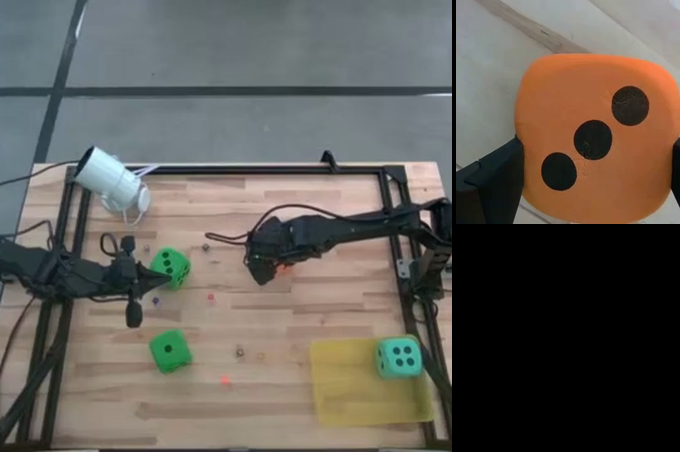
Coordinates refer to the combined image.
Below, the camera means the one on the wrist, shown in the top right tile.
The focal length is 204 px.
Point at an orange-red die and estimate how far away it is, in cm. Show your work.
Position in the image: (596, 140)
Edge pixels: (519, 138), (676, 138)
Size in the image = 676 - 519 = 157 px
True size ≈ 7.0 cm
Distance from the camera = focal length * true size / size in the image = 204 * 7.0 / 157 = 9.1 cm
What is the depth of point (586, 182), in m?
0.091
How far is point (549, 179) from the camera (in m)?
0.091
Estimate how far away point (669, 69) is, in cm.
17.8
